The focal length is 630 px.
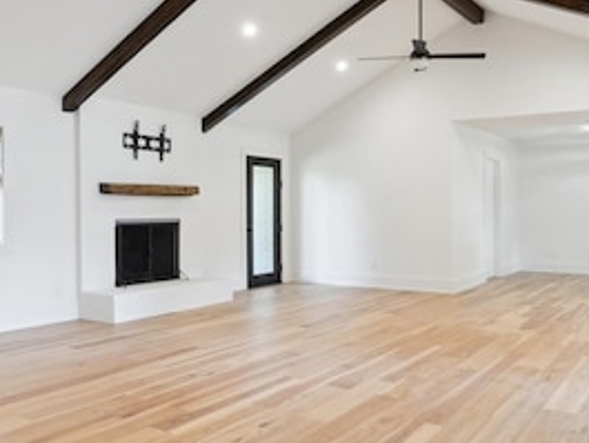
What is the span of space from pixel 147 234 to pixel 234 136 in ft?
7.26

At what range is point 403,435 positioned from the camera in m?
3.53

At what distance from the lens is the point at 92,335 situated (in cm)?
620

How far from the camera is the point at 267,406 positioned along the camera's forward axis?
4.00 meters

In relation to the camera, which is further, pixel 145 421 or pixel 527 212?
pixel 527 212

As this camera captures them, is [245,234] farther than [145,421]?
Yes

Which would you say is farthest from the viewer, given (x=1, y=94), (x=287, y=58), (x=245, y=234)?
(x=245, y=234)

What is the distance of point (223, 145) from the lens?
9.25 metres

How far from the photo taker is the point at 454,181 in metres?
8.80

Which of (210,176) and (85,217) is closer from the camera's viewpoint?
(85,217)

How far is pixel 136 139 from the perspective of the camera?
7753 mm

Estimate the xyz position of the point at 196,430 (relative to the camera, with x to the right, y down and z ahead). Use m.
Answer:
(-0.56, 1.17, 3.58)

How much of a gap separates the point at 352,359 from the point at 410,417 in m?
1.40

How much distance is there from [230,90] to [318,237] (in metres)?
3.02

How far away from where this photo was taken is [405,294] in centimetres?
879

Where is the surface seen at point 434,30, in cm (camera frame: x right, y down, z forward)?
(196, -270, 872)

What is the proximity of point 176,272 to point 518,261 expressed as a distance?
6.51 m

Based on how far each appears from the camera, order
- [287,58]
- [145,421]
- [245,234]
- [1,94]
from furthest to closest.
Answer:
[245,234]
[287,58]
[1,94]
[145,421]

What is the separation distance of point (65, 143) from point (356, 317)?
383 centimetres

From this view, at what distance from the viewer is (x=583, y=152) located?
432 inches

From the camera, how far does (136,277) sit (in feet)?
25.9

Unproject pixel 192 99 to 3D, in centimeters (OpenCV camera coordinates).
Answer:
(-136, -163, 816)

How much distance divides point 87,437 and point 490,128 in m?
7.45
